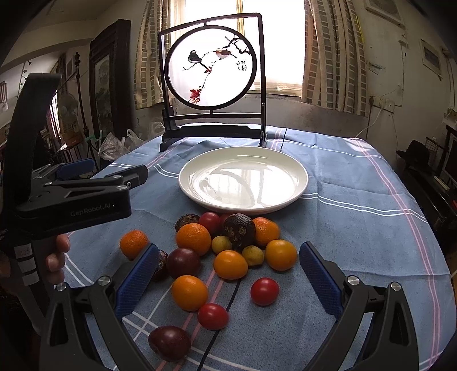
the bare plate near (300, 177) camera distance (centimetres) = 33.3
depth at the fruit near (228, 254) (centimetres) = 18.9
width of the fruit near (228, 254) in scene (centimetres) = 3.9
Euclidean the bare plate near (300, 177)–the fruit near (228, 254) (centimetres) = 22.7
